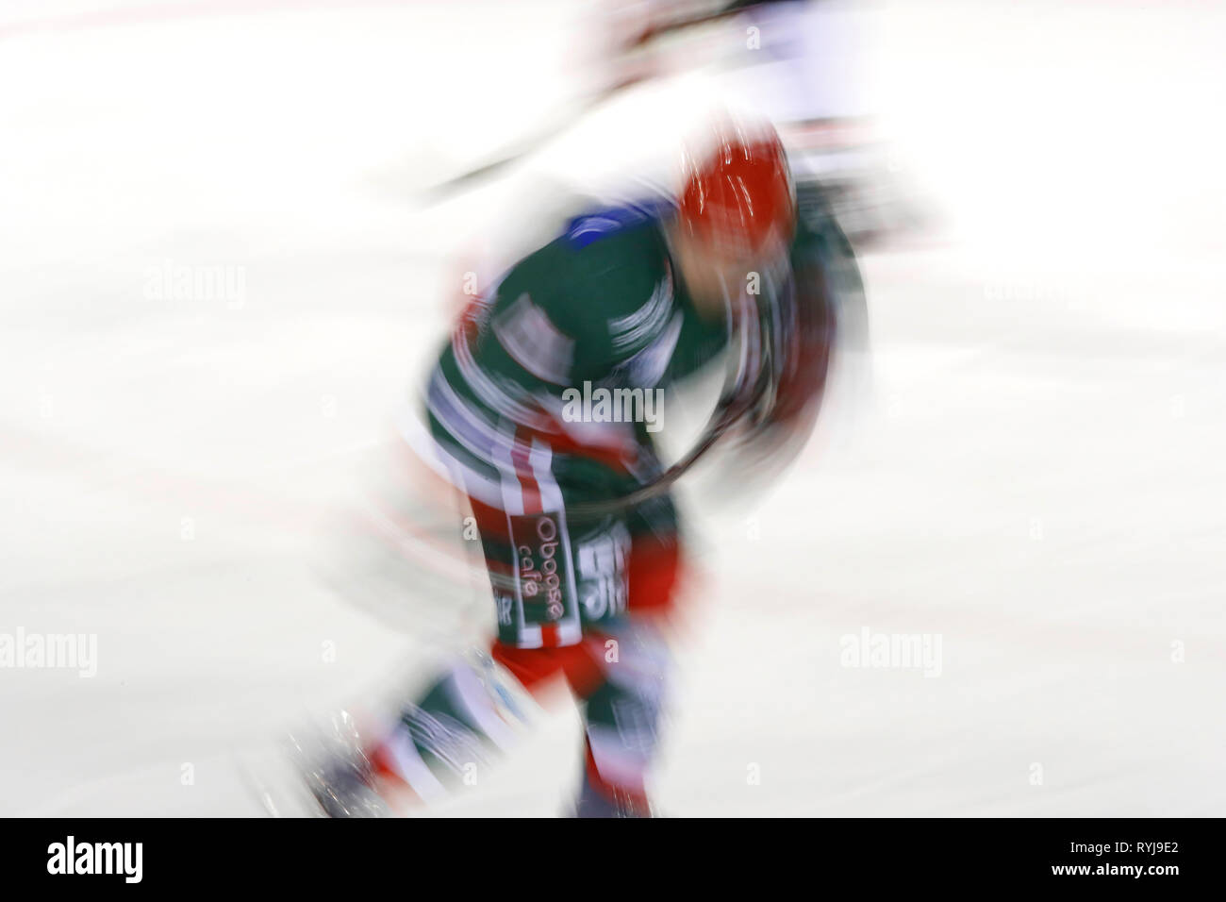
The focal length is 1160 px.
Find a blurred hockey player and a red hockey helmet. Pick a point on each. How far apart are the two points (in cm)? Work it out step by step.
Blurred hockey player: at (604, 459), depth ≈ 234.6 cm
Red hockey helmet: at (739, 192), depth ≈ 232.9 cm
Difference in the image plane ≈ 60.3 cm
Depth difference = 234.6 − 232.9 = 1.7 cm
Total distance = √(difference in the image plane² + depth difference²) = √(60.3² + 1.7²) = 60.3 cm
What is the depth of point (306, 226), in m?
2.371
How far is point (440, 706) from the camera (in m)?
2.412
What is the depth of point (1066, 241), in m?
2.367
